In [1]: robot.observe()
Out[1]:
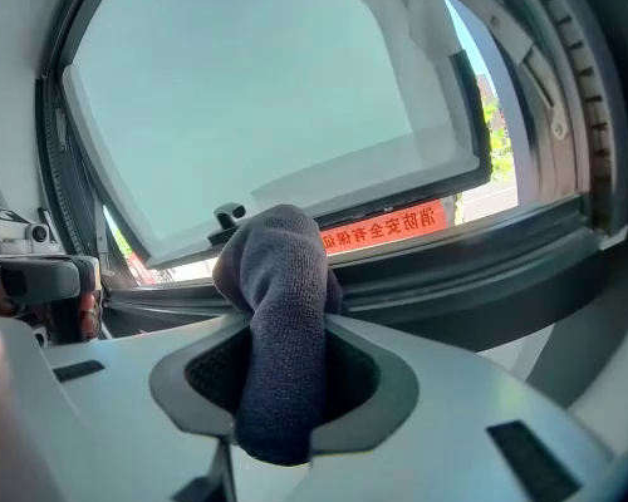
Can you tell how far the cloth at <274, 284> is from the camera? 8.5 centimeters
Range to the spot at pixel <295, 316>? 7.5 centimeters
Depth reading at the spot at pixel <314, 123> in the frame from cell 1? 22.4 centimeters
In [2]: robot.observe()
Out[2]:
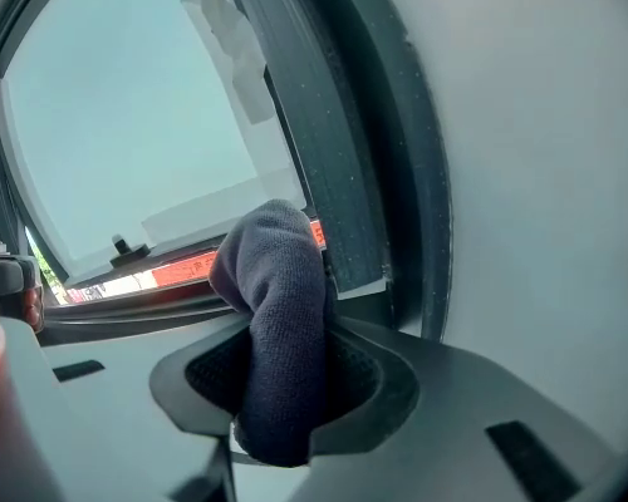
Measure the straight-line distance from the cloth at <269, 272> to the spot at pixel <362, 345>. 5.2 centimeters
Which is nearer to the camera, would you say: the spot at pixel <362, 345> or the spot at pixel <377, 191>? the spot at pixel <362, 345>
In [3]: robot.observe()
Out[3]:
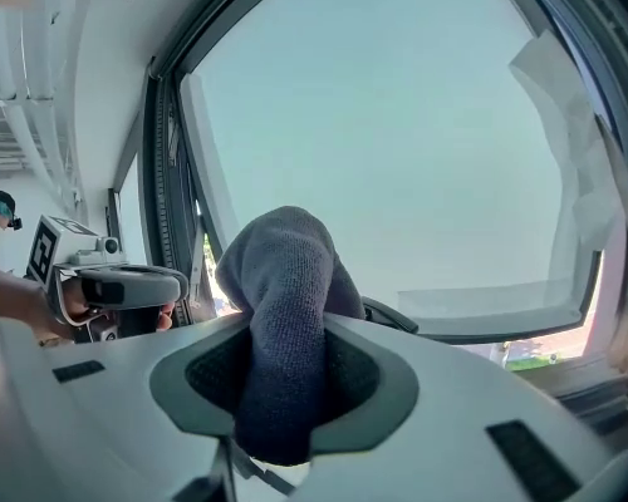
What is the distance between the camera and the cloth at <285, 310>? 7.9 centimeters
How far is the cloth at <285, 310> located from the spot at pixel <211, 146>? 53.1 centimeters
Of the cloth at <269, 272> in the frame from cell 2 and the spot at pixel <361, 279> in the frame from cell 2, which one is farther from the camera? the spot at pixel <361, 279> in the frame from cell 2
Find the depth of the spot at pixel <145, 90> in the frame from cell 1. 20.7 centimeters
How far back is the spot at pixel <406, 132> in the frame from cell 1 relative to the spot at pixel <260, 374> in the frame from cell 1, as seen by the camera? 13.7 centimeters
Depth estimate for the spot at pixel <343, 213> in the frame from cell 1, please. 25.3 centimeters
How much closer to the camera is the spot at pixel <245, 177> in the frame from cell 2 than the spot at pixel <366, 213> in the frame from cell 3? 4.9 centimeters
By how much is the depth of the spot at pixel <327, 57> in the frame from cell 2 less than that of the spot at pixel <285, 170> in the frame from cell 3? 29.4 centimeters
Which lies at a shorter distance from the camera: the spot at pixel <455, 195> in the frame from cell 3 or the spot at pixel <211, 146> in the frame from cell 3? the spot at pixel <455, 195> in the frame from cell 3
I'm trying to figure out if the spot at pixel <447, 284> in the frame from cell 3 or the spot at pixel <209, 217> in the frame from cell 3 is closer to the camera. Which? the spot at pixel <447, 284> in the frame from cell 3
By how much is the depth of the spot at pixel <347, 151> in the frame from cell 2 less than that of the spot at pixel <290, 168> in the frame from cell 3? 26.6 centimeters
